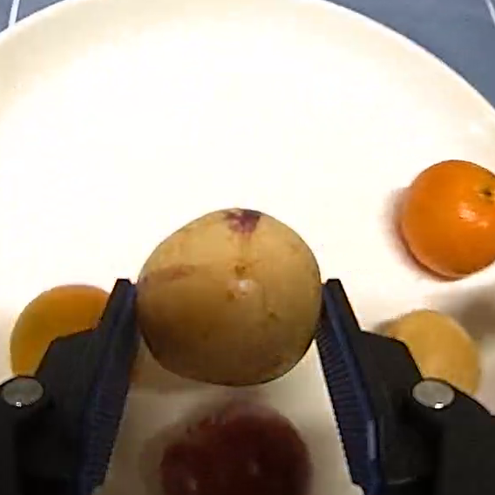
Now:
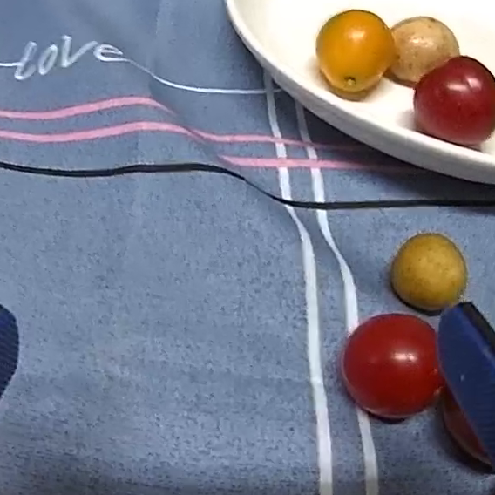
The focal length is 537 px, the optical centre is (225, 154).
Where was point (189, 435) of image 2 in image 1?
out of view
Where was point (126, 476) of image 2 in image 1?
out of view
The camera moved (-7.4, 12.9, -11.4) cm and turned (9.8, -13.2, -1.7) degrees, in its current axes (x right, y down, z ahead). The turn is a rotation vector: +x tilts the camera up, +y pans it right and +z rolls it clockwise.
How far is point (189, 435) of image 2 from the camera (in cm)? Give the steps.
Match in image 1: out of view, so can't triangulate
Estimated depth ≈ 14.0 cm
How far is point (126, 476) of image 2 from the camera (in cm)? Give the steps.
Match in image 1: out of view, so can't triangulate
Estimated depth ≈ 12.9 cm
